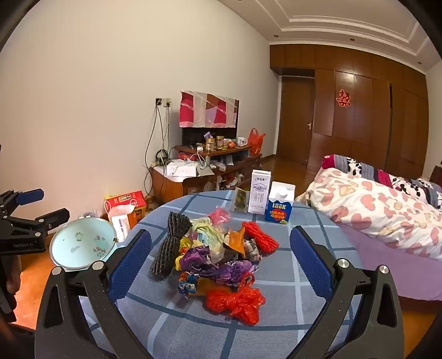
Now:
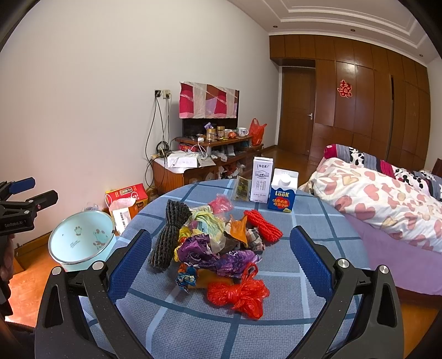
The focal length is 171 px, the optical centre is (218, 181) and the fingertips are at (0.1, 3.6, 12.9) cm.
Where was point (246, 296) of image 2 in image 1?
[243, 303]
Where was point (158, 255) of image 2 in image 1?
[160, 264]
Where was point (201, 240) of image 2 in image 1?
[202, 251]
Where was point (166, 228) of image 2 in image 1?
[168, 239]
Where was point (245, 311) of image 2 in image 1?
[242, 317]
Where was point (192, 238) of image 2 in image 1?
[193, 249]
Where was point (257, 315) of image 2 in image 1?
[253, 321]
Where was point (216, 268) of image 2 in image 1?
[215, 277]
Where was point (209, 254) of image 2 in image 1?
[209, 264]
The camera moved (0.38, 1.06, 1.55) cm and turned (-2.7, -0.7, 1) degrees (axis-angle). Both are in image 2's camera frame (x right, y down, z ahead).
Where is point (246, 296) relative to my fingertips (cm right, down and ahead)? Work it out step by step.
Match in image 1: (243, 303)
Lens distortion: too large to triangulate
Depth by eye ≈ 19.4 cm
Right of the camera ≈ 3.8 cm
Down from the camera ≈ 15.8 cm
Offset = (right, down, depth) - fingertips = (3.8, 15.8, 19.4) - (0.1, 3.6, 12.9) = (3.7, 12.2, 6.5) cm
Between the fingers? no
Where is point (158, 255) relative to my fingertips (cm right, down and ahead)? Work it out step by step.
Match in image 1: (160, 264)
Lens distortion: too large to triangulate
Depth by eye ≈ 25.5 cm
Right of the camera ≈ -10.1 cm
Down from the camera ≈ 12.5 cm
Offset = (right, down, depth) - fingertips = (-10.1, 12.5, 25.5) - (0.1, 3.6, 12.9) = (-10.2, 8.9, 12.6) cm
Between the fingers? no
